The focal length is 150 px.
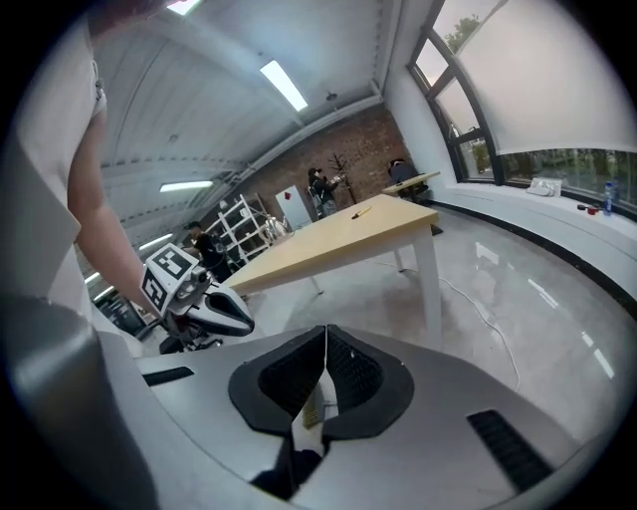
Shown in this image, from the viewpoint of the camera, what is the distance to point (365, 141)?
2.551 m

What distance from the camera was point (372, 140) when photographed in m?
2.517

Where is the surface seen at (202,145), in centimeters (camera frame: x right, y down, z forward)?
(-199.5, -174.1, 174.1)

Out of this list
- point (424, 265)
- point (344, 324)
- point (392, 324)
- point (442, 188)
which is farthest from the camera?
point (442, 188)

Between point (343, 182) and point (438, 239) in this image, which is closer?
point (438, 239)

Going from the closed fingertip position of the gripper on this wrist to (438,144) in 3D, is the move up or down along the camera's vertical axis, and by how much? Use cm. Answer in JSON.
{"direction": "up", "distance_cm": 161.0}

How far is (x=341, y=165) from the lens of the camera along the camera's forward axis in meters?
2.832

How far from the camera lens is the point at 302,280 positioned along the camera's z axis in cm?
206.3

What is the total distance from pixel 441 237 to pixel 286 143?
3.158 metres

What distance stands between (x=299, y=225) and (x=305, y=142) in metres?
1.790

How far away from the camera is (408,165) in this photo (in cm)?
236.3

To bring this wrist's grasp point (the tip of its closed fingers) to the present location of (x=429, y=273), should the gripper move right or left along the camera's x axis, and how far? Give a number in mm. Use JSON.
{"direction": "right", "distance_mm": 307}

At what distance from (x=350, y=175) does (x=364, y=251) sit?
2.982 m

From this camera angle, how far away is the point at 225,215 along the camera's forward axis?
311.3cm

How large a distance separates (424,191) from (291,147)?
283.7 centimetres

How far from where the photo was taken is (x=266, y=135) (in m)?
2.418

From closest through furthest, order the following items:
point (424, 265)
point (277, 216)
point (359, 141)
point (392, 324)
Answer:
1. point (424, 265)
2. point (392, 324)
3. point (359, 141)
4. point (277, 216)

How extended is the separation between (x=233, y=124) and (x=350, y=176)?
2334 millimetres

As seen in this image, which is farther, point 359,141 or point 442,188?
point 359,141

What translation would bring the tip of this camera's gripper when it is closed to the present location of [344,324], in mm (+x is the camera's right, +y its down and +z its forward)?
(152, 466, 916)

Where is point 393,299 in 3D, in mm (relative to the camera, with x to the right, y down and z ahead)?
(506, 344, 1024)

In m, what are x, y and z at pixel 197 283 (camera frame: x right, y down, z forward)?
(-0.206, 0.050, 0.199)

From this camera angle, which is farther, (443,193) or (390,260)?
(443,193)

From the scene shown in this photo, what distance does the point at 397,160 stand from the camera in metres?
2.471

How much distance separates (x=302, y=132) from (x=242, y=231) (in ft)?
8.550

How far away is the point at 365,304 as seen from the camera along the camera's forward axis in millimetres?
1118

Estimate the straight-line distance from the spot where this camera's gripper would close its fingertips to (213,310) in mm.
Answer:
185
